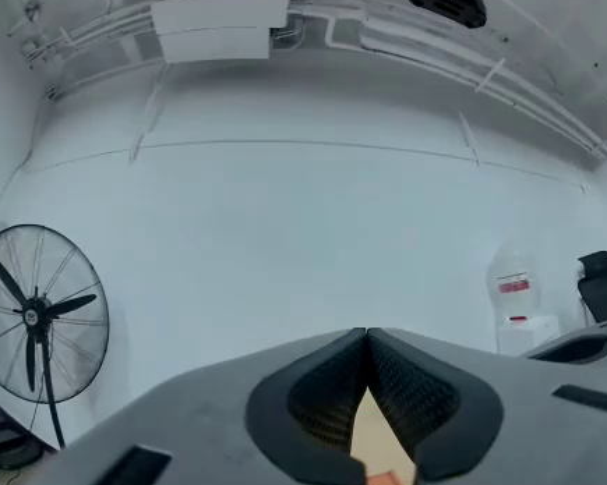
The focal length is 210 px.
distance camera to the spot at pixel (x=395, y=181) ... 118.8 cm
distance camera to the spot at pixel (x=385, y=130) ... 132.3 cm
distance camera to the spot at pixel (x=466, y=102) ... 153.6 cm
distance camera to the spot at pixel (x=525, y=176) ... 125.9 cm
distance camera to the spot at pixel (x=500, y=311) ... 90.0 cm
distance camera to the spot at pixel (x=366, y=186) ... 117.5 cm
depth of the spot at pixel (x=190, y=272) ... 103.0 cm
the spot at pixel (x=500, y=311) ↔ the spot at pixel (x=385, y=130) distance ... 148.4 cm
